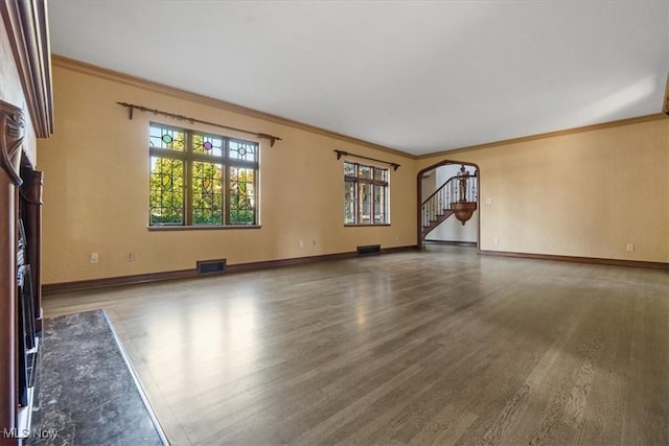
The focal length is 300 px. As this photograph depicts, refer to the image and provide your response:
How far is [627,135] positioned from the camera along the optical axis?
5773mm

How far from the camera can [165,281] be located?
427 cm

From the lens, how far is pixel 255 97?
4766 millimetres

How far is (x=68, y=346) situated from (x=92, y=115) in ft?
10.0

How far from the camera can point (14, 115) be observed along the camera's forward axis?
95cm

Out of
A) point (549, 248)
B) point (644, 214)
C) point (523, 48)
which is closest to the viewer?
point (523, 48)

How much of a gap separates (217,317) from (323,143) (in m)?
4.70

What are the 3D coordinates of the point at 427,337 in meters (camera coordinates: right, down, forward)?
(0.70, 0.86, 2.29)

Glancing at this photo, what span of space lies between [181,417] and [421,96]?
4.82 meters

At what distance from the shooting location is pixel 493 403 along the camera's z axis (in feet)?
4.81

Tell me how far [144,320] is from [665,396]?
3.50 meters

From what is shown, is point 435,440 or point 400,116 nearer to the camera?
point 435,440

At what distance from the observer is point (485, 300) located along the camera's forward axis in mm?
3330

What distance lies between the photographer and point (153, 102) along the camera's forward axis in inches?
169

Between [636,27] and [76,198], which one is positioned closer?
[636,27]

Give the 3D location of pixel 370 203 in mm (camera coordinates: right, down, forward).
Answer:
(945, -521, 7973)

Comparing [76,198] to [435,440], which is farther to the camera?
[76,198]

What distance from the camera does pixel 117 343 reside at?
2.17m

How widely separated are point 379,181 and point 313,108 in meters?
3.47

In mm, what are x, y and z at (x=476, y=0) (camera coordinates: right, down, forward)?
(1224, -1924, 2629)

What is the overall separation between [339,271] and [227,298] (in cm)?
227

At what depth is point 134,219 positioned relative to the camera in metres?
4.12

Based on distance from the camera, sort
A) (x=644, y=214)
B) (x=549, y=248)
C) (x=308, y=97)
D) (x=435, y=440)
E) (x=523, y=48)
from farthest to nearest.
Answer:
1. (x=549, y=248)
2. (x=644, y=214)
3. (x=308, y=97)
4. (x=523, y=48)
5. (x=435, y=440)
